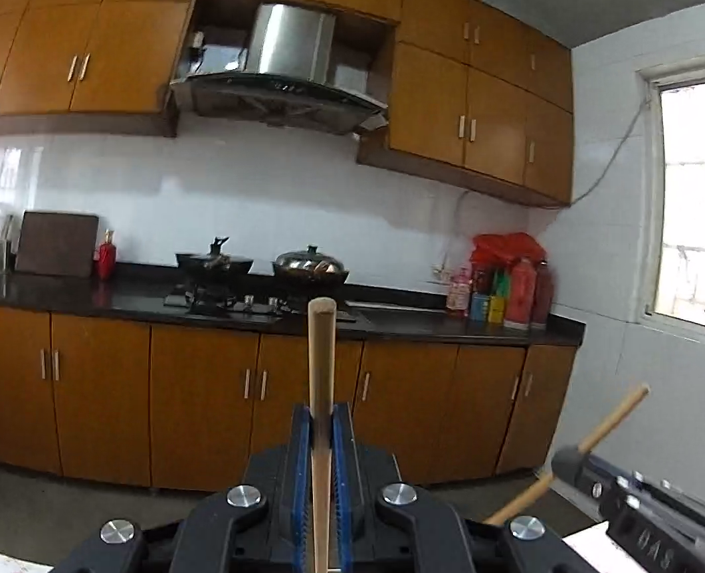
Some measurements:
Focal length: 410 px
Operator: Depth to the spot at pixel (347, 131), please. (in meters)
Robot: 1.85
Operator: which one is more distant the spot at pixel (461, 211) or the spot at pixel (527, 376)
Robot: spot at pixel (461, 211)
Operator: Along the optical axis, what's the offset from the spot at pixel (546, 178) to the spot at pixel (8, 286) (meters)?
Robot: -0.71
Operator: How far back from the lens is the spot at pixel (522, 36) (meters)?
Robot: 1.77
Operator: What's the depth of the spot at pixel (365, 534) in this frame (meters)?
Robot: 0.07
